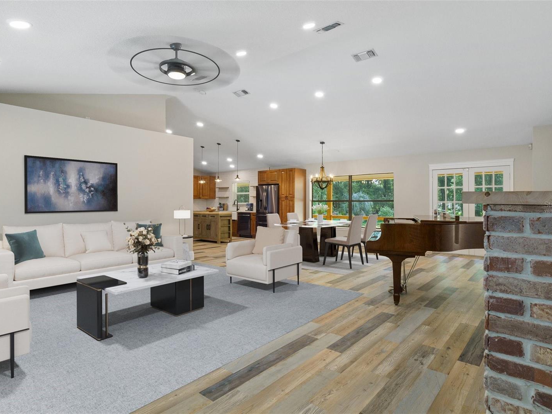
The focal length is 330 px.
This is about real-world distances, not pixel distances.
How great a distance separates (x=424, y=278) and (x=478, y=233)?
1904 millimetres

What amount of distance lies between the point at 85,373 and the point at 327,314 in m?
2.21

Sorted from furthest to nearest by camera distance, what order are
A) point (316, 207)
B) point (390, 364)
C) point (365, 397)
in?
point (316, 207) → point (390, 364) → point (365, 397)

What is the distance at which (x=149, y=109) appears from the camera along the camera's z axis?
21.1 ft

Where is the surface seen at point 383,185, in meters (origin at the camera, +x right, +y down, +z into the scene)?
(2.80, -0.58, 8.71)

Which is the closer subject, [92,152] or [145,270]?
[145,270]

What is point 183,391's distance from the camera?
203 cm

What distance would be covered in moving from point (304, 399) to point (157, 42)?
330 cm

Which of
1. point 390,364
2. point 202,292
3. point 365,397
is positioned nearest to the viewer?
point 365,397

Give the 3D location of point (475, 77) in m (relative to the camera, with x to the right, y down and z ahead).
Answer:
(2.69, -1.75, 4.52)

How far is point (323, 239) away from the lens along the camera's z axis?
21.7ft

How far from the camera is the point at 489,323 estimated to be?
111cm

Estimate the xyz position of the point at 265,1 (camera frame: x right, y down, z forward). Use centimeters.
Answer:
(-9, -165, 265)

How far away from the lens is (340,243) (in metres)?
6.03

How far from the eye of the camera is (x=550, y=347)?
1028 mm

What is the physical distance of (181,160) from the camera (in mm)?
6685

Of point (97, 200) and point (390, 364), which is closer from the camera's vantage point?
point (390, 364)

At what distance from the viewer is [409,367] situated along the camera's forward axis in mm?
2340

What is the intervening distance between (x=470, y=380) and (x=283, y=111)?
17.4 feet

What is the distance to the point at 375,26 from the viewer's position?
3583 millimetres

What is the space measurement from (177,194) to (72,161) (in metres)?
2.00

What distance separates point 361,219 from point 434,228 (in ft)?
9.17

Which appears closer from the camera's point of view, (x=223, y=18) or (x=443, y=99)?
(x=223, y=18)
